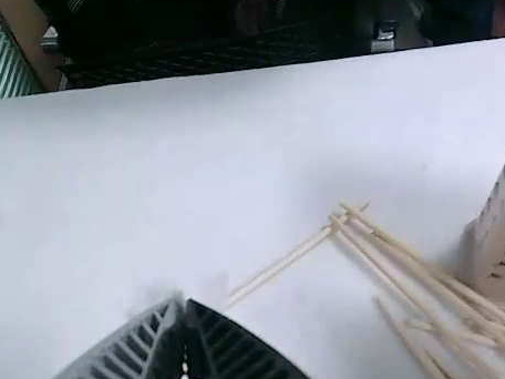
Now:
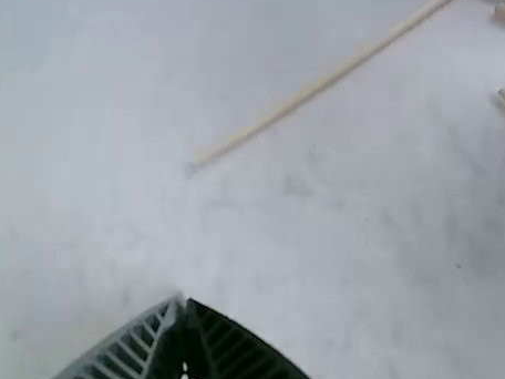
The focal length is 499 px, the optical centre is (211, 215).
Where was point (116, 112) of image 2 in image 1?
[99, 297]
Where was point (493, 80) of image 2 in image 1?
[357, 294]
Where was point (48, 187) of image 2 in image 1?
[45, 359]
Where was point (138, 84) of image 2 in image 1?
[116, 274]
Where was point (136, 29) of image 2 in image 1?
[114, 227]
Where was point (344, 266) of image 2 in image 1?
out of view
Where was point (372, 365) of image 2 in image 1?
out of view
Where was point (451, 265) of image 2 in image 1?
out of view
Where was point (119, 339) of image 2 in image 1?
on the gripper
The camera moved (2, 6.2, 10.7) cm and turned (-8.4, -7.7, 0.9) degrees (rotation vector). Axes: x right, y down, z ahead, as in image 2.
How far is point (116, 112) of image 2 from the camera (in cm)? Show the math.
Match in image 1: (99, 297)
Lens distortion: small
With the camera's turn undone = (99, 297) rotated by (8.4, 7.7, -0.9) degrees = (170, 223)
Disparity in y = 223 - 112 = 111 px
Pixels from centre = 223 - 215 = 8 px
Depth = (focal length * move down - pixels from centre * move ahead) / disparity = (499 * 6.2 - 8 * 10.7) / 111 = (3093.8 - 85.6) / 111 = 3008.2 / 111 = 27.1 cm
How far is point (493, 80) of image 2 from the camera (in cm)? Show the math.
Match in image 1: (357, 294)
Lens distortion: small
With the camera's turn undone = (357, 294) rotated by (8.4, 7.7, -0.9) degrees = (432, 219)
Disparity in y = 219 - 80 = 139 px
Pixels from centre = 219 - 215 = 4 px
Depth = (focal length * move down - pixels from centre * move ahead) / disparity = (499 * 6.2 - 4 * 10.7) / 139 = (3093.8 - 42.8) / 139 = 3051 / 139 = 21.9 cm
